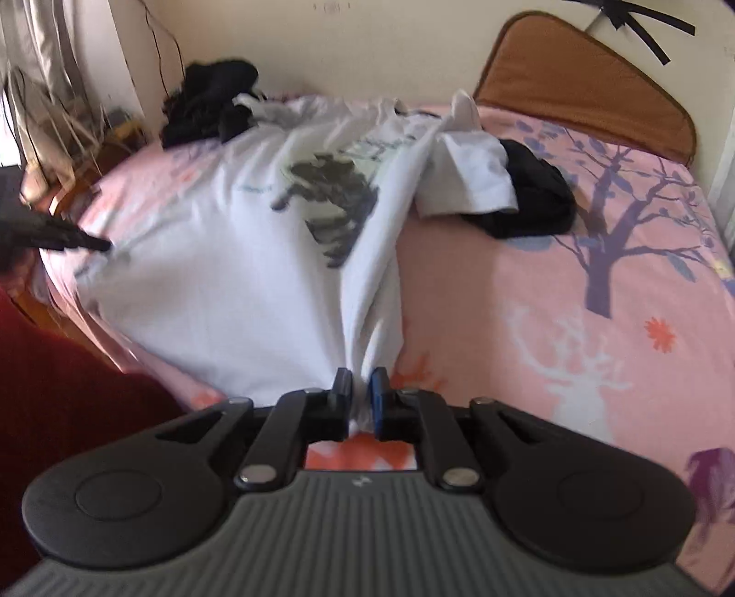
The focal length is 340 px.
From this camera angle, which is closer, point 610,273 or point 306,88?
point 610,273

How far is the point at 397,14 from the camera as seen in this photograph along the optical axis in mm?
417

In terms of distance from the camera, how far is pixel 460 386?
0.705ft

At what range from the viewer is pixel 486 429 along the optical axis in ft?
0.236

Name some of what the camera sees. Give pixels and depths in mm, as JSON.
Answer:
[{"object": "crumpled black garment", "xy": [528, 198], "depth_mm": 293}]

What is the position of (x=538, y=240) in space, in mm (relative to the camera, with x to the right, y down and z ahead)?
(171, -52, 289)

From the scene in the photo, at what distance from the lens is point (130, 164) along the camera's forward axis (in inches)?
25.38

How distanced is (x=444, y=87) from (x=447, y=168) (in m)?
0.279

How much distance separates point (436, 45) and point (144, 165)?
630 millimetres

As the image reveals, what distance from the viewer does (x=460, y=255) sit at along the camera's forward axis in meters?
0.291

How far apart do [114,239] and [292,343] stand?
406 millimetres

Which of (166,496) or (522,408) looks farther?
(522,408)

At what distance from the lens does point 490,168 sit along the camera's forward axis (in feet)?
0.982

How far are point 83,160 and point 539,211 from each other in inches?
41.40

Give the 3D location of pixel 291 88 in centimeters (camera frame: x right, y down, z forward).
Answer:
(-14.4, -44.7, 63.4)

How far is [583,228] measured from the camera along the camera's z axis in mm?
290

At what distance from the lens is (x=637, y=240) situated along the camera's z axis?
26.4cm

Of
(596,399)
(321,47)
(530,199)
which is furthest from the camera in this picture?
(321,47)
